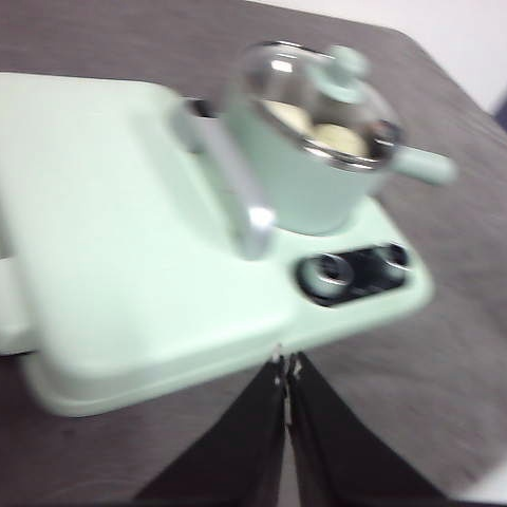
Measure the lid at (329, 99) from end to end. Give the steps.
Real size ≈ 15.0 cm
Edges: (245, 52), (399, 139)
Size in the image = sqrt((399 - 245)^2 + (139 - 52)^2) = 177 px
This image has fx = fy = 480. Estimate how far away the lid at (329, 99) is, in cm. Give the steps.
Distance from the camera = focal length * real size / size in the image = 480 * 15.0 / 177 = 40.7 cm
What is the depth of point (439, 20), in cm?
116.3
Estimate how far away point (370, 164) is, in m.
0.378
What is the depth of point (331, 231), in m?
0.442
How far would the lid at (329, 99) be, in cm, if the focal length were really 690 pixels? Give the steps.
Distance from the camera = focal length * real size / size in the image = 690 * 15.0 / 177 = 58.5 cm
